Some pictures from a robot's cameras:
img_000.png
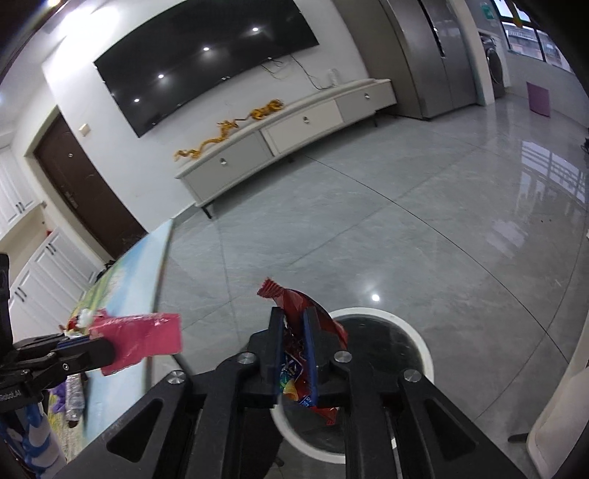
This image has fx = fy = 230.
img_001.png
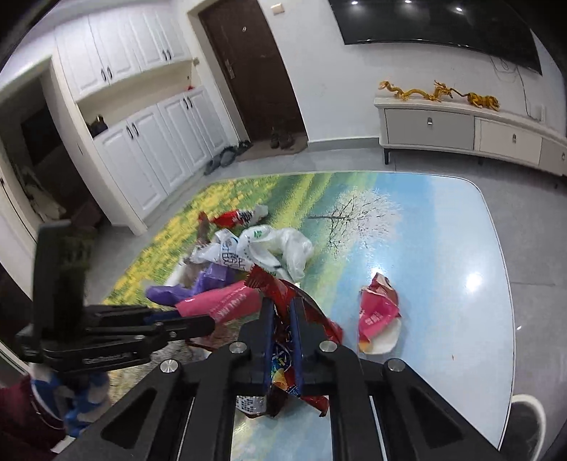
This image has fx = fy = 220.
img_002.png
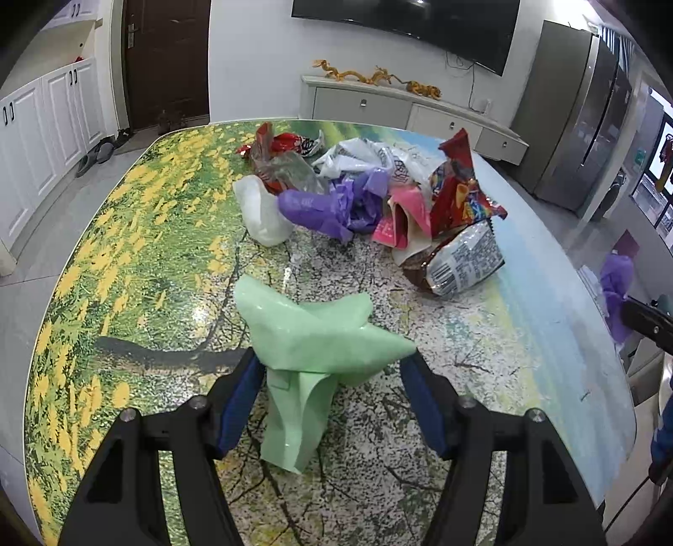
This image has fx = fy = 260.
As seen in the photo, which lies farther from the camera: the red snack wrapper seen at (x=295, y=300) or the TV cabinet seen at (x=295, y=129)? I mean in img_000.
the TV cabinet

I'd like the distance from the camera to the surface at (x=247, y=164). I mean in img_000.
~4.7 ft

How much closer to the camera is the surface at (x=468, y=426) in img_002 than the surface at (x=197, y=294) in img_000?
3.2 ft

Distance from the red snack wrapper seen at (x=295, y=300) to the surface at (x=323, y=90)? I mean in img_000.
~6.6 ft

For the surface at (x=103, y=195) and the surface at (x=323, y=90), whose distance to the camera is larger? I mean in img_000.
the surface at (x=103, y=195)

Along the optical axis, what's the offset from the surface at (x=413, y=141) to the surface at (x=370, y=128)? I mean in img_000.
~1.2 ft

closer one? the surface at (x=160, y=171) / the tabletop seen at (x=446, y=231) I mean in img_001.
the tabletop seen at (x=446, y=231)

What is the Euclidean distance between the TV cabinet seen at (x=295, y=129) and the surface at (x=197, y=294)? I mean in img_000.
~4.0 ft

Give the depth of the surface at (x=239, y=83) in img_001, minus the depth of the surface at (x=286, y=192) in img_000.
2.5 ft

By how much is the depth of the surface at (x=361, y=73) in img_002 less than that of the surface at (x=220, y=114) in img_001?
3.2 ft

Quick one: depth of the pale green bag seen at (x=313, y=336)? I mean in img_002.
~0.3 ft

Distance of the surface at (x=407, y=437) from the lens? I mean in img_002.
~0.4 ft

